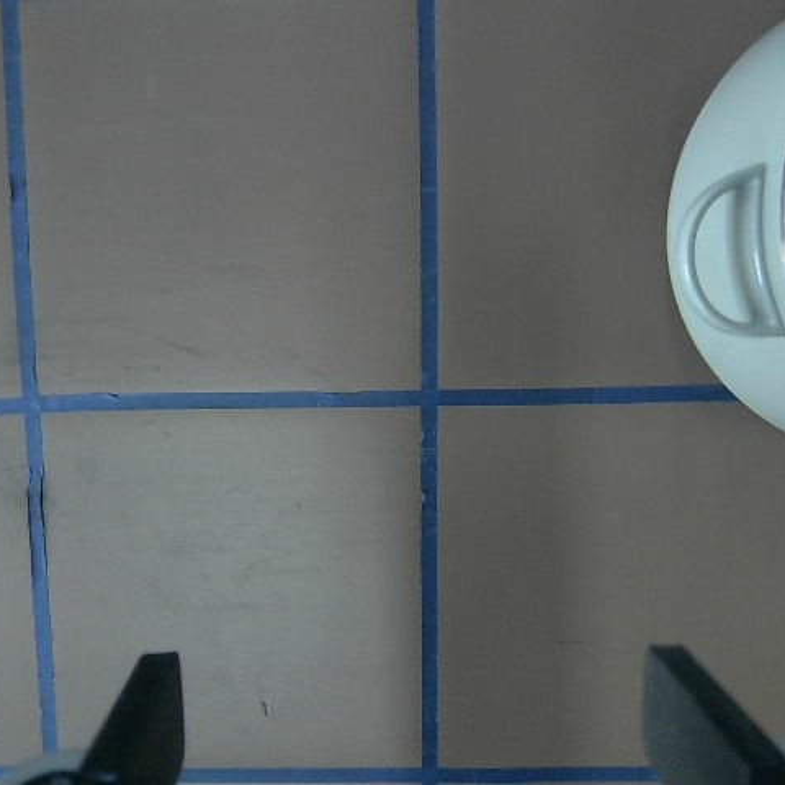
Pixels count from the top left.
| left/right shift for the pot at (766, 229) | right by 15.8 cm |
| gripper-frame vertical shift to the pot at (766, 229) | up by 10.9 cm |
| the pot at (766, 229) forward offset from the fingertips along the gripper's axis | 15.9 cm |
